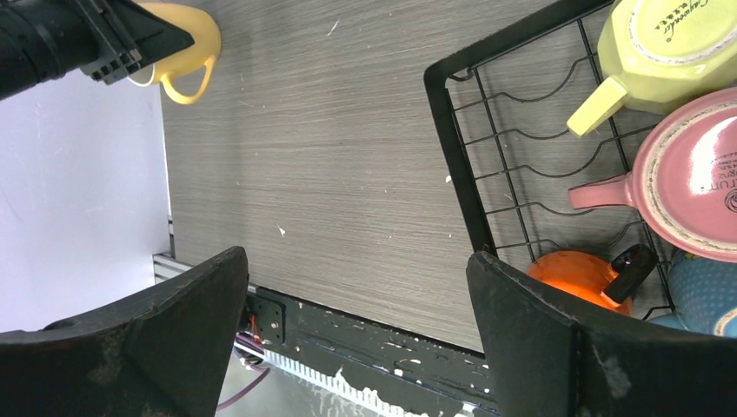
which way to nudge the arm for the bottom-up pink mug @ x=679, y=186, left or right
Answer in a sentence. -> In the photo, the bottom-up pink mug @ x=679, y=186 is found to the right of the gripper.
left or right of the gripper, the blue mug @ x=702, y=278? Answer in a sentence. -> From the hand's current position, the blue mug @ x=702, y=278 is to the right.
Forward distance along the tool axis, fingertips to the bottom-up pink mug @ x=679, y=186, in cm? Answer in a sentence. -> Along the tool axis, the bottom-up pink mug @ x=679, y=186 sits beyond the tool tip by 5.0 cm.
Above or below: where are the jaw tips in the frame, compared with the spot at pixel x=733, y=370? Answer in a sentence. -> In the frame, the jaw tips are above the spot at pixel x=733, y=370.
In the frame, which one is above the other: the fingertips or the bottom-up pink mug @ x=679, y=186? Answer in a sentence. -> The bottom-up pink mug @ x=679, y=186 appears above the fingertips in the frame.
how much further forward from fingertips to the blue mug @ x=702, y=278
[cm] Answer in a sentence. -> Ignoring sideways offset, the blue mug @ x=702, y=278 is ahead of the fingertips along the tool axis by 3.2 cm.
